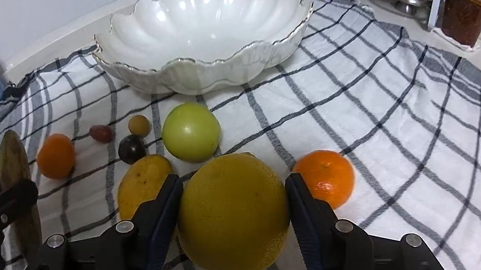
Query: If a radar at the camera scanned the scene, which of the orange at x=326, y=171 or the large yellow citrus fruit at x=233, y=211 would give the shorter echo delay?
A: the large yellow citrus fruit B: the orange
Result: A
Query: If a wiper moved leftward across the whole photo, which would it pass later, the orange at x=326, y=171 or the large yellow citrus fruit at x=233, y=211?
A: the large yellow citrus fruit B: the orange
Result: A
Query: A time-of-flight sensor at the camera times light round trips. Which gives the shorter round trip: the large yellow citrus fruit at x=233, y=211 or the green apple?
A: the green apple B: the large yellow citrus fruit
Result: B
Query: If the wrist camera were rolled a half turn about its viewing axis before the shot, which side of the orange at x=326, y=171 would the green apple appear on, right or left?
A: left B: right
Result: B
